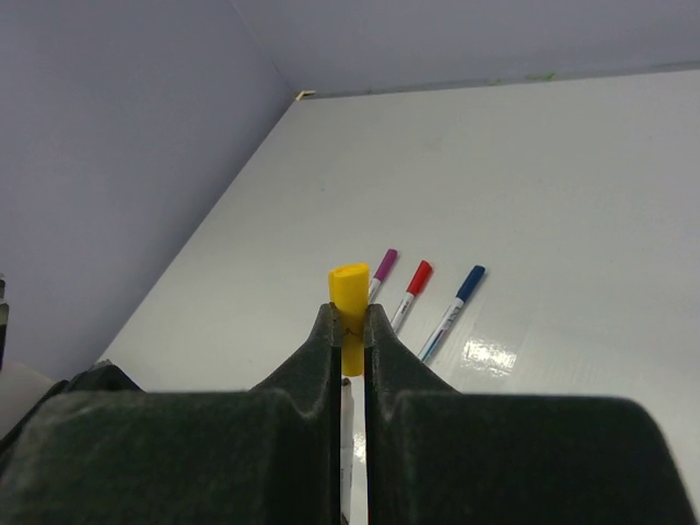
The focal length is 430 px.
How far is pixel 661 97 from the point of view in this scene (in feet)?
1.52

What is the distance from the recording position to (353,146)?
2.216 feet

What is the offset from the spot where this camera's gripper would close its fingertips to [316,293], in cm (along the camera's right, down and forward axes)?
(-4.9, 1.5, 38.1)

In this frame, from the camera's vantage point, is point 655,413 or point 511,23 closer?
point 655,413

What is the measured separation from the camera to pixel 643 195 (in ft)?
1.34

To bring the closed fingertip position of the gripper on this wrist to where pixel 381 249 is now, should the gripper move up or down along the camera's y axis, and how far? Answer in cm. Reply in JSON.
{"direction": "up", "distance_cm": 3.8}

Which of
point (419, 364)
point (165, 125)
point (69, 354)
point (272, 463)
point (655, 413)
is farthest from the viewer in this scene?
point (165, 125)

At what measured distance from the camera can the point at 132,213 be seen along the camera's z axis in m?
0.70

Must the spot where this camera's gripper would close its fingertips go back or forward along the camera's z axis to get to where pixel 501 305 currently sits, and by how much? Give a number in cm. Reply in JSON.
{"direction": "forward", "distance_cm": 26.1}

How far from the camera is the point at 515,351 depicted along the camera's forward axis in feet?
1.25

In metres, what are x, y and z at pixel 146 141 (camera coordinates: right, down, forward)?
(-0.344, -0.206, 0.693)

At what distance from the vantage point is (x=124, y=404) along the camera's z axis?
0.04 metres

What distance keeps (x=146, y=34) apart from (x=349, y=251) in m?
0.48

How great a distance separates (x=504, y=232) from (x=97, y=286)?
616 mm

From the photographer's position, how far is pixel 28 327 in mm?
618

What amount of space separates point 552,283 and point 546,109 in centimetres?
25.6

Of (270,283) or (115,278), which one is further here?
(115,278)

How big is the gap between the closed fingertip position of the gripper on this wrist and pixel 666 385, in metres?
0.29

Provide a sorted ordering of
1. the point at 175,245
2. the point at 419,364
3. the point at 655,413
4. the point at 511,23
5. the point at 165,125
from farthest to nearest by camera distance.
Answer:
1. the point at 175,245
2. the point at 165,125
3. the point at 511,23
4. the point at 655,413
5. the point at 419,364

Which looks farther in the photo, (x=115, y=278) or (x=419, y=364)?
(x=115, y=278)

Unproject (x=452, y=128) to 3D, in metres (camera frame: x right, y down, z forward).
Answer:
(0.132, -0.193, 0.593)

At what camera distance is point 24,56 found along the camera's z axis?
558mm

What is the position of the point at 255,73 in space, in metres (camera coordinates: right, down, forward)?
(-0.195, -0.373, 0.819)

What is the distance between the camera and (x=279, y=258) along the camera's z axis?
60.1cm

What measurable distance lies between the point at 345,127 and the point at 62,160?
0.43 meters

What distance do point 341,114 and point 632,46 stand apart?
0.43 metres

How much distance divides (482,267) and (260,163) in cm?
49.7
